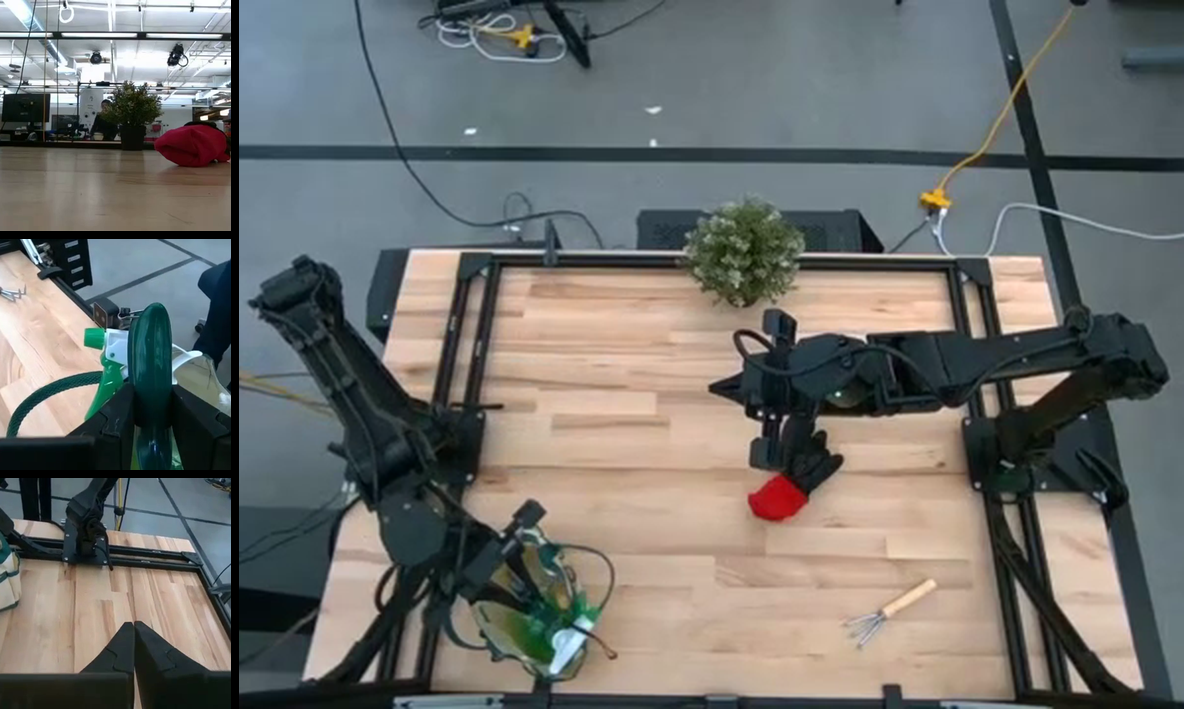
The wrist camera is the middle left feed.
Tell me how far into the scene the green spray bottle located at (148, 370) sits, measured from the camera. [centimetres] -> 9.7
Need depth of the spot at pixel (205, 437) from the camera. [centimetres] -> 6.1
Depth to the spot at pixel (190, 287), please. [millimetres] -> 1997
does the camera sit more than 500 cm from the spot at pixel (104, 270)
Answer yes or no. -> no
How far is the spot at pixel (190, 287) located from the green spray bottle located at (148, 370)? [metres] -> 2.114
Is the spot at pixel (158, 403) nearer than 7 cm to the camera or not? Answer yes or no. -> no
